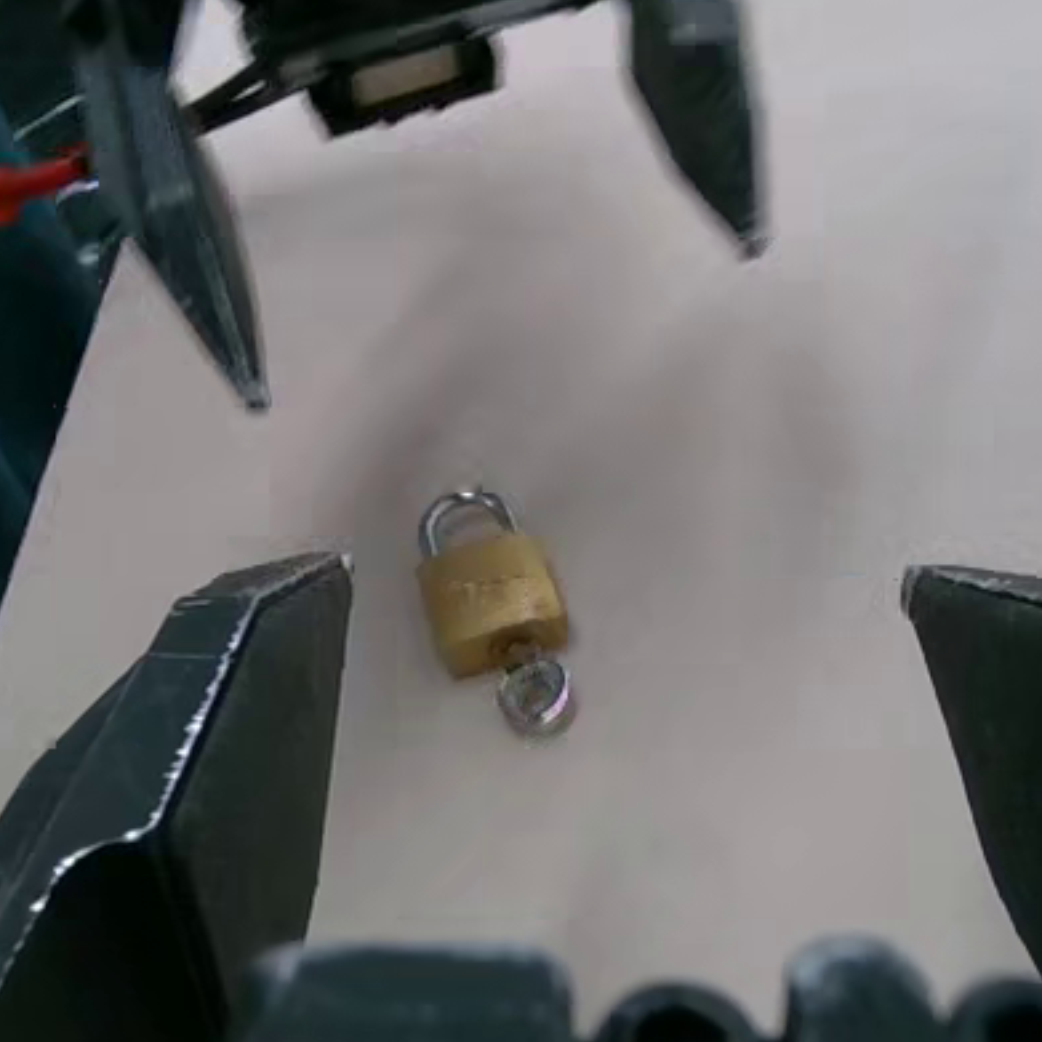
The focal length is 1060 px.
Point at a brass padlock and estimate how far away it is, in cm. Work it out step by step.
Location: (494, 600)
Edge pixels: (424, 598), (545, 558)
Size in pixels = √((545 − 424)² + (598 − 558)²) = 127 px
Actual size ≈ 2.5 cm
Distance = focal length × actual size ÷ size in pixels = 1060 × 2.5 ÷ 127 = 20.9 cm
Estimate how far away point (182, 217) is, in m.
0.149
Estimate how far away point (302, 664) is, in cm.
8.4
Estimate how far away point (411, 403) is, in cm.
26.0
